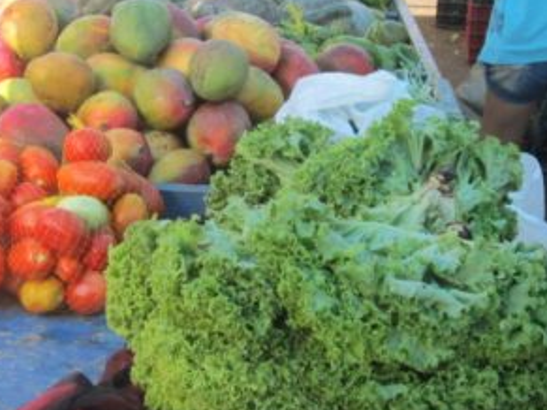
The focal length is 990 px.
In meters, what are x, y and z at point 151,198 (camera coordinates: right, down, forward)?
(-0.31, -0.02, 2.49)

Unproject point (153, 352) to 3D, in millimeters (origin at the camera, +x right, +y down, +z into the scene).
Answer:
(-202, 247, 1655)

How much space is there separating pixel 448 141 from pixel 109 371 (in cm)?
82

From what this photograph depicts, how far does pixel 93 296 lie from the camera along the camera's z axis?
7.33ft

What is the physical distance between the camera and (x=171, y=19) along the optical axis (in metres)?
3.29

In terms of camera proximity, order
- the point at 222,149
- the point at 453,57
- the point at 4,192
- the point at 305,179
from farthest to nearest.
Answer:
the point at 453,57, the point at 222,149, the point at 4,192, the point at 305,179

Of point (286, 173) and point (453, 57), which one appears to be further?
point (453, 57)

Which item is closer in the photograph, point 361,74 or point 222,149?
point 222,149

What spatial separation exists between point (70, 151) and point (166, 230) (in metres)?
0.80

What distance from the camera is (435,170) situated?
2.05 meters

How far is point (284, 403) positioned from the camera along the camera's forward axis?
152 centimetres

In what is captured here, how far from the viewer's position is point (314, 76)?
3.07 metres

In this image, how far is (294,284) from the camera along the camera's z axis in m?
1.53

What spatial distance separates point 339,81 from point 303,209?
1.34m

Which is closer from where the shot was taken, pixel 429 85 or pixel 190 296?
pixel 190 296

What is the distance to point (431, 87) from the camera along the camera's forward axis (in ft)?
11.6

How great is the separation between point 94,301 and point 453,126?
0.88m

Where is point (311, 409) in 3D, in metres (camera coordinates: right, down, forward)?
(0.06, 0.31, 1.53)

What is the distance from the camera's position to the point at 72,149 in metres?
2.44

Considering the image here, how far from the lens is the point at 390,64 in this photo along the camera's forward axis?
3.73 metres

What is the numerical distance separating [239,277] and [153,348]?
21 centimetres

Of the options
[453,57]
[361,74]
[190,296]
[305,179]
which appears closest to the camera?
[190,296]

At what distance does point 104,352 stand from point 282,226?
74 cm
